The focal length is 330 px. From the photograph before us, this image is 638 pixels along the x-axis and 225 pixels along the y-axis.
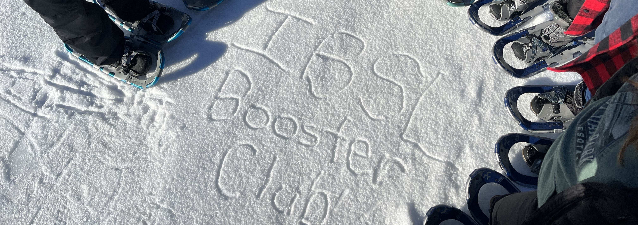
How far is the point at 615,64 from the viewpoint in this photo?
106cm

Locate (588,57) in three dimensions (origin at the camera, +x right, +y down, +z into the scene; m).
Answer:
(0.92, -0.19, 1.11)

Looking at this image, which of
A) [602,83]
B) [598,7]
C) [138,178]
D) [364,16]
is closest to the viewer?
[602,83]

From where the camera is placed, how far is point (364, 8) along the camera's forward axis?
1.88 m

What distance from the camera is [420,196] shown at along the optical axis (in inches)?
57.9

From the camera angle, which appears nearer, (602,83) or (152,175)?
(602,83)

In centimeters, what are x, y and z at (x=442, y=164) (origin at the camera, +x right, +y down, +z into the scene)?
(57, 24, 152)

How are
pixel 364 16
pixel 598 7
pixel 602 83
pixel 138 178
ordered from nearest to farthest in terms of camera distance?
pixel 602 83 < pixel 598 7 < pixel 138 178 < pixel 364 16

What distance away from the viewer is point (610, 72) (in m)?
1.08

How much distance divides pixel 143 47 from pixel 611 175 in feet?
6.52

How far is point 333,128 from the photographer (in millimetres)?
1609

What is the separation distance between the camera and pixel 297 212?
1476 mm

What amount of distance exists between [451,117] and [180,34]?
59.5 inches

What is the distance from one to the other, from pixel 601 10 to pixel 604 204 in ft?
3.63

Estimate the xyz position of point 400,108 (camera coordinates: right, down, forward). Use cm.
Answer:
(41, -2, 163)

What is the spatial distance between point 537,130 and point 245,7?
1.67m

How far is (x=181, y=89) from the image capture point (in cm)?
172

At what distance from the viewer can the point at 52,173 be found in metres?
1.58

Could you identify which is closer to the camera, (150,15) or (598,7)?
(598,7)

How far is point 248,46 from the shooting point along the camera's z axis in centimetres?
180

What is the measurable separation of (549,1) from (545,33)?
1.00 ft

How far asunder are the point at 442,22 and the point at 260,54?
103cm
